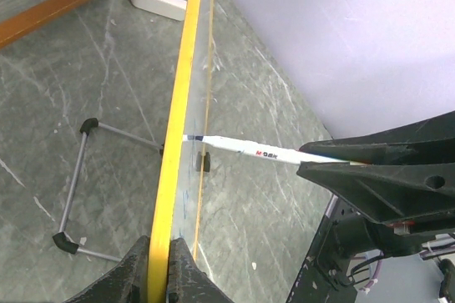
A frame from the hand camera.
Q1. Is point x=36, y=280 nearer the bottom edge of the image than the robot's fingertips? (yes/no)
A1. Yes.

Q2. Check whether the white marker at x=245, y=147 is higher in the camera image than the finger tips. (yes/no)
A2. Yes.

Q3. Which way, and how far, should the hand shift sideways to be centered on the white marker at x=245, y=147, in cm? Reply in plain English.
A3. The off-center distance of the white marker at x=245, y=147 from the gripper centerline is 5.2 cm to the right.

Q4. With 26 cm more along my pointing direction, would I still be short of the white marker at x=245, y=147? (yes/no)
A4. No.

